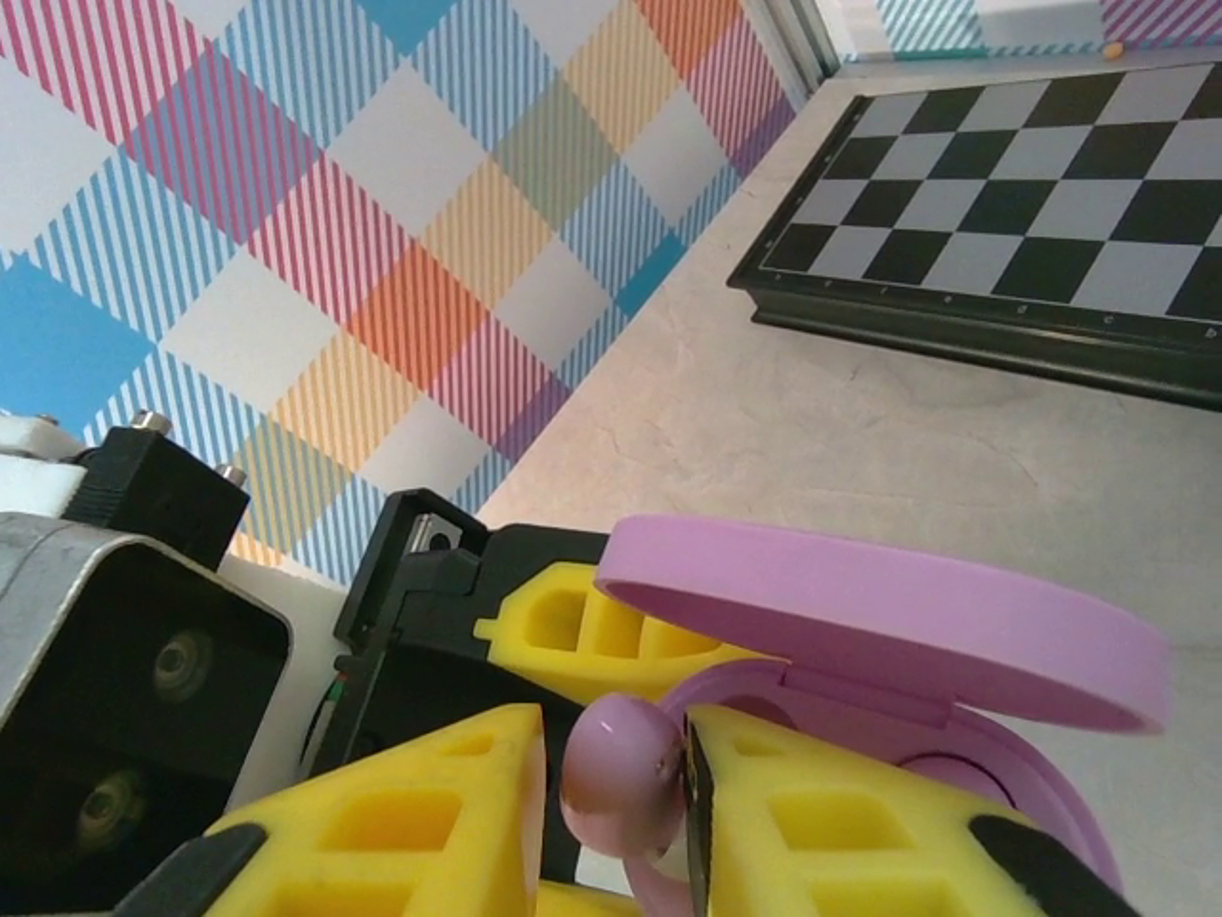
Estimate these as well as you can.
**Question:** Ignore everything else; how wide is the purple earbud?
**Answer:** Somewhere near 0.5 inches.

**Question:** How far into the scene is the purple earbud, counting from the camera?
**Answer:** Close to 3.4 inches.

